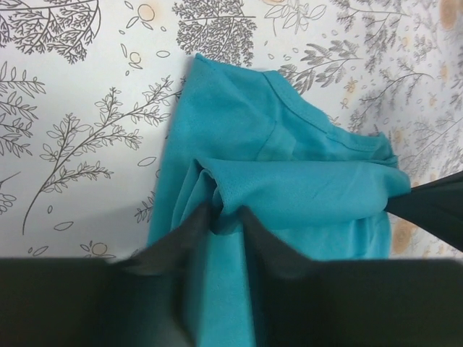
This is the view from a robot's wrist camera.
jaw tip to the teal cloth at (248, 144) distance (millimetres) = 62
